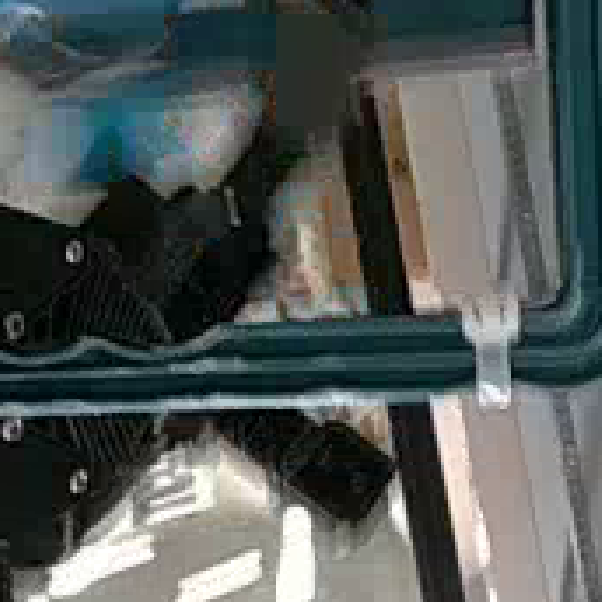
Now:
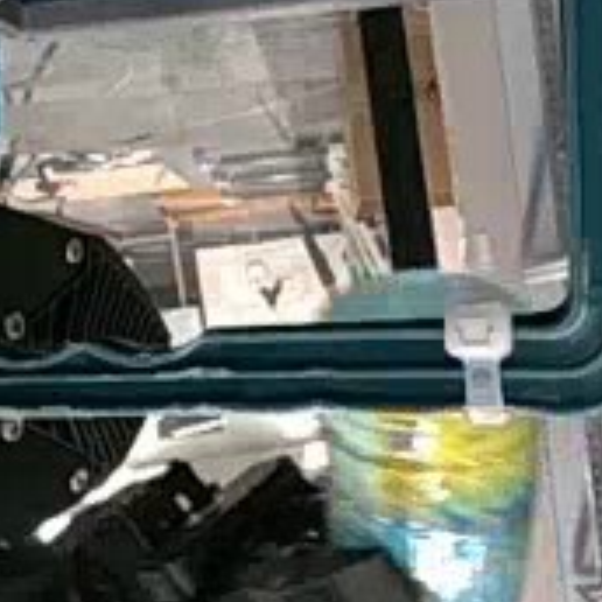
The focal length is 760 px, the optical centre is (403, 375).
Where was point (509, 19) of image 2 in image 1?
[472, 97]
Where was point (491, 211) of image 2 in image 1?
[464, 282]
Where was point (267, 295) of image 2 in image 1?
hidden
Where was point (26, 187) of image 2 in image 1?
hidden
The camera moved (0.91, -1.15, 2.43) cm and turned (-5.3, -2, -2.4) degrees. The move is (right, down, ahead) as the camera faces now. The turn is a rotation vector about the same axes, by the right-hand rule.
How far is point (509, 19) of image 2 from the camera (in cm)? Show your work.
Same point in image 1: (472, 97)
Lens distortion: small
With the camera's turn undone = (472, 97) rotated by (5.3, 2, 2.4) degrees = (516, 17)
Disparity in x = 516 - 509 = 7 px, too small to triangulate
Depth ≈ 66.7 cm
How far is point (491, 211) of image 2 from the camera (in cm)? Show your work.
Same point in image 1: (464, 282)
Lens distortion: small
With the camera's turn undone = (464, 282) rotated by (5.3, 2, 2.4) degrees = (497, 212)
Disparity in x = 497 - 491 = 6 px, too small to triangulate
Depth ≈ 66.7 cm
